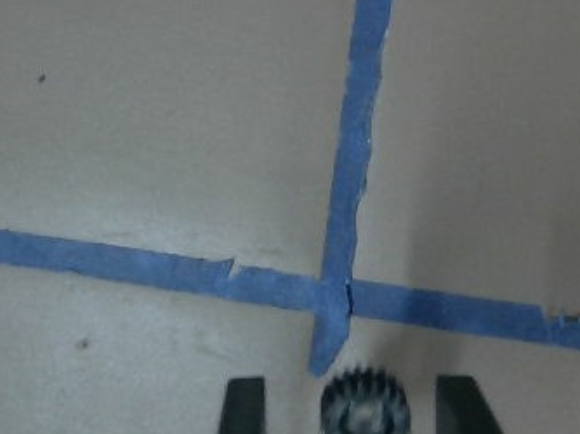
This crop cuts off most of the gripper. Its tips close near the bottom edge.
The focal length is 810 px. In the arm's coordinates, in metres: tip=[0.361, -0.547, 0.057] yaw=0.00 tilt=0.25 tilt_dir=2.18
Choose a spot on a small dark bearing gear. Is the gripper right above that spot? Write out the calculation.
Small dark bearing gear: at (365, 412)
Spot straight below the gripper: (366, 371)
Offset right in the picture: about -0.001 m
Offset up in the picture: about -0.011 m
Picture right, in the arm's axes = (cos(yaw), sin(yaw)) = (cos(0.00), sin(0.00)) = (1.000, 0.000)
Picture up, in the arm's axes = (-sin(yaw), cos(yaw)) = (0.000, 1.000)
Move = offset right * picture right + offset up * picture up = -0.001 * (1.000, 0.000) + (-0.011) * (0.000, 1.000) = (-0.001, -0.011) m
Goal = tip + move = (0.361, -0.547) + (-0.001, -0.011) = (0.360, -0.558) m
Length of the move = sqrt((-0.001)^2 + (-0.011)^2) = 0.011 m
Lined up (within 0.02 m)? 0.011 < 0.02, so yes
